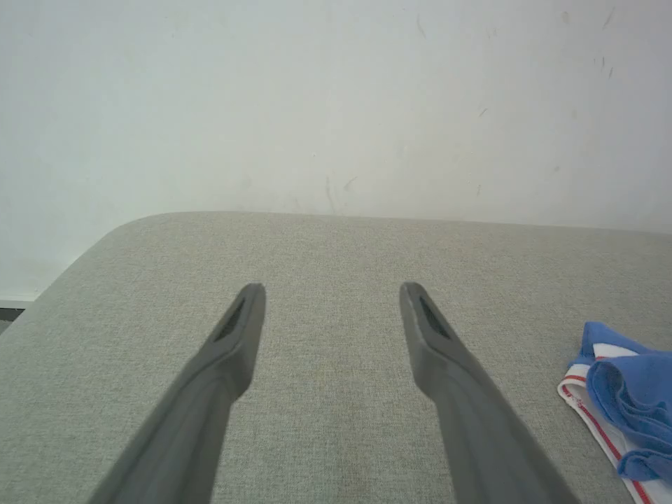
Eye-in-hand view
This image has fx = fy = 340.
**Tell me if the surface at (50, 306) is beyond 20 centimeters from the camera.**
Yes.

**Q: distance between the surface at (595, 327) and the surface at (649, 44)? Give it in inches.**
20.0

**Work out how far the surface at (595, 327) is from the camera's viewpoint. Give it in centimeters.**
23.8

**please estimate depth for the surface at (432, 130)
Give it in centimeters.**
55.0

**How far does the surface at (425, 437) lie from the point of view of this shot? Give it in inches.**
8.2

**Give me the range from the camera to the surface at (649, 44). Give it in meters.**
0.464

